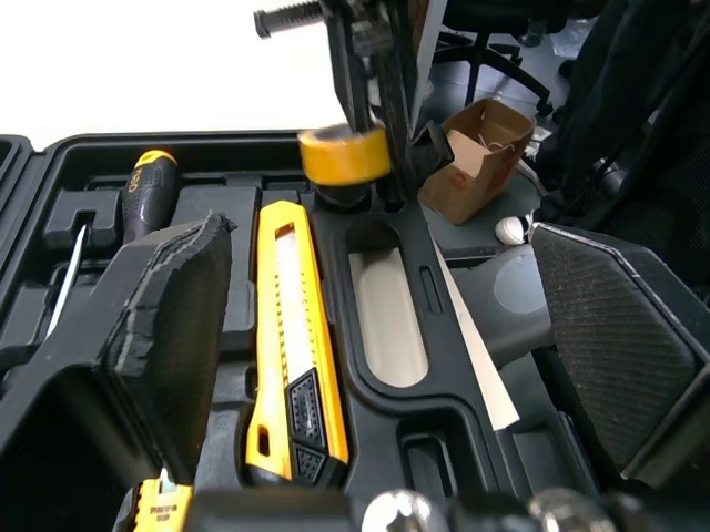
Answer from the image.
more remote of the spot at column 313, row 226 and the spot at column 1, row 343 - the spot at column 313, row 226
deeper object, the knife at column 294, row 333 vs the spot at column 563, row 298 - the knife at column 294, row 333
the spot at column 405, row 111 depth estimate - 21.1 centimeters
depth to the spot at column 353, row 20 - 19.0 centimeters
